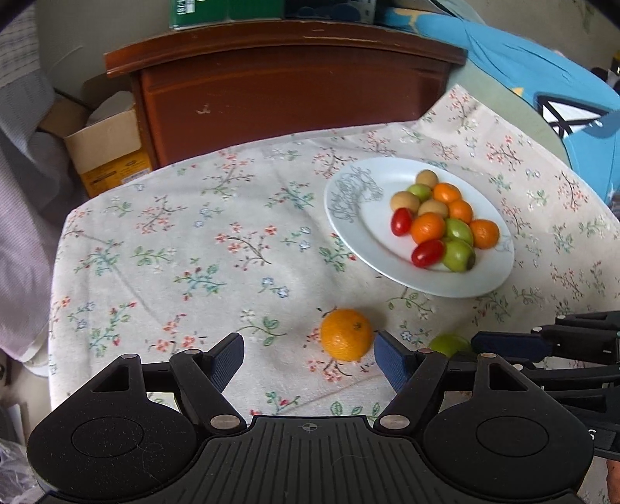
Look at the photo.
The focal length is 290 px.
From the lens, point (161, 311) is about 20.0 centimetres away.
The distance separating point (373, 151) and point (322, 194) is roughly 12.3 centimetres.
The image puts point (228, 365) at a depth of 12.2 centimetres.
